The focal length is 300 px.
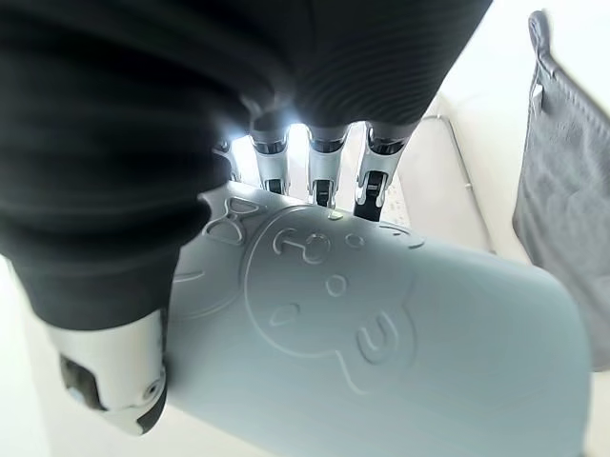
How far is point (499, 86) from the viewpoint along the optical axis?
391 mm

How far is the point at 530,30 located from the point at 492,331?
0.33 metres

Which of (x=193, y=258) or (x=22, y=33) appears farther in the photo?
(x=193, y=258)

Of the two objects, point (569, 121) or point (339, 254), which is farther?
point (569, 121)

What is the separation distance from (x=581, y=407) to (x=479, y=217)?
725 mm

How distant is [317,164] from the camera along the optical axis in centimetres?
13.3

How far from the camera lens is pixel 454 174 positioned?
730 mm

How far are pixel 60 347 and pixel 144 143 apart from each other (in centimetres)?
5.3

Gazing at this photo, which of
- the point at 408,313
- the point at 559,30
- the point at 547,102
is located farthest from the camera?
the point at 547,102

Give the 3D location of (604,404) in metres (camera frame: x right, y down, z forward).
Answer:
(0.346, 0.174, 0.324)

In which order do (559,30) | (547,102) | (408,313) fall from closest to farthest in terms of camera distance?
(408,313) < (559,30) < (547,102)

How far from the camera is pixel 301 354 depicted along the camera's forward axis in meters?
0.10

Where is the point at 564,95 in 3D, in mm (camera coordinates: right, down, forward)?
(234, -128, 254)

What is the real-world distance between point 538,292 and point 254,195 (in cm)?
11.2

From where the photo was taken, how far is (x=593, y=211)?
25.5 cm

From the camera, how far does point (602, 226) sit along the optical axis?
246mm

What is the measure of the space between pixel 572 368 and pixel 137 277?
5.05 inches

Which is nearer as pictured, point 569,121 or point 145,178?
point 145,178

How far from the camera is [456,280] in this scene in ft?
0.36

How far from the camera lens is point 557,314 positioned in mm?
104

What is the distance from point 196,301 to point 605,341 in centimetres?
38.7

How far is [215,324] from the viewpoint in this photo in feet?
0.33

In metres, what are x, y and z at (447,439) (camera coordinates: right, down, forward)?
(0.045, 0.056, 0.087)
